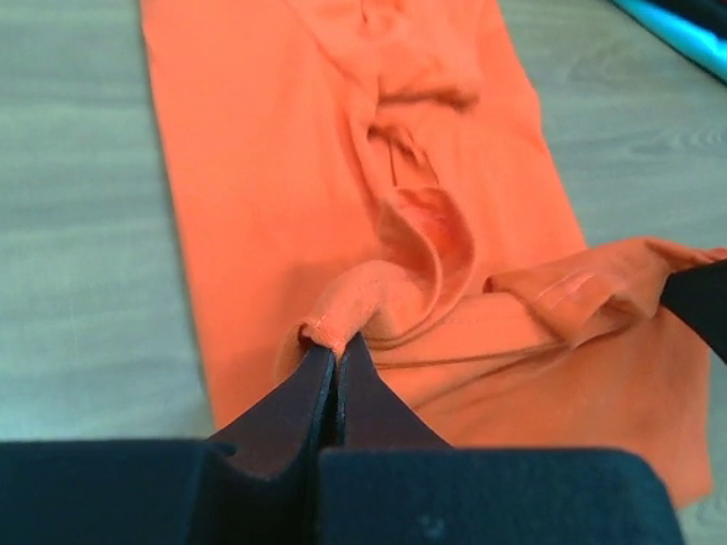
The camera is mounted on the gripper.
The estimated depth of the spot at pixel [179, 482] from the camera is 3.3 cm.
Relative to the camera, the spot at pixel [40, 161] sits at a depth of 22.4 cm.
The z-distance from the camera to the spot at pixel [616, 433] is 25.0 cm.
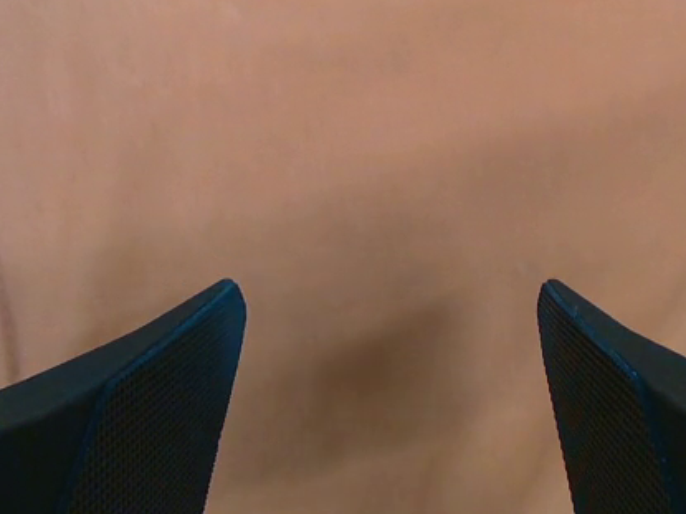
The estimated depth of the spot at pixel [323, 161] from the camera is 18.5 cm.
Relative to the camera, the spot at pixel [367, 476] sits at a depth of 18.8 cm.
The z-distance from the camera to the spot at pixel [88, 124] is 18.3 cm.
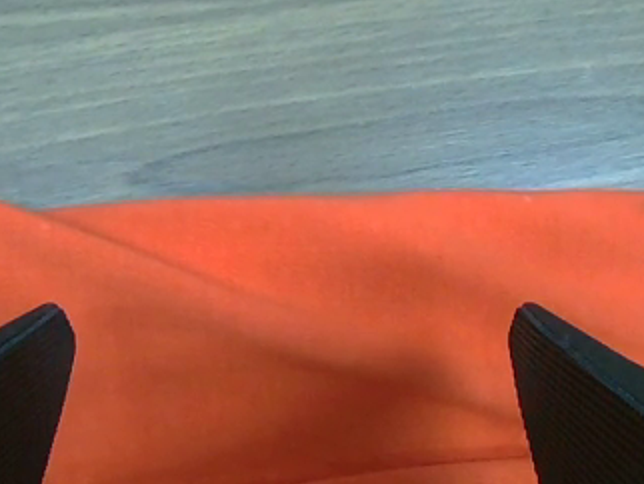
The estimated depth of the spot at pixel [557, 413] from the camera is 12.3 cm.
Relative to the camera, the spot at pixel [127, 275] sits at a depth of 16.9 cm.
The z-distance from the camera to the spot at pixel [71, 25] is 19.0 cm.
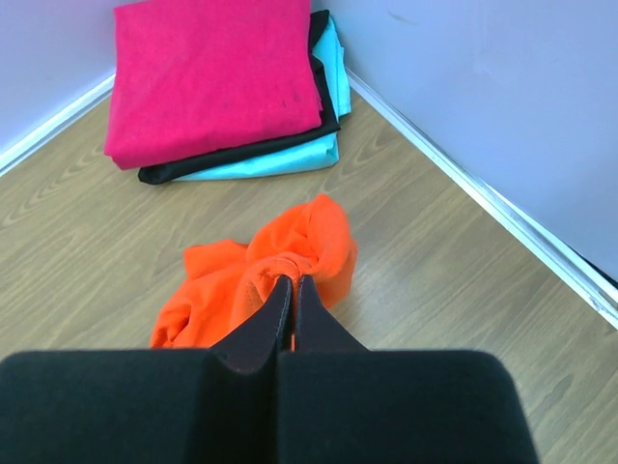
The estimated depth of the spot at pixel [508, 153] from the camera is 36.3 cm.
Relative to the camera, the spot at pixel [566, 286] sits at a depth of 35.6 cm.
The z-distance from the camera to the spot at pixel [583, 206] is 33.4 cm.
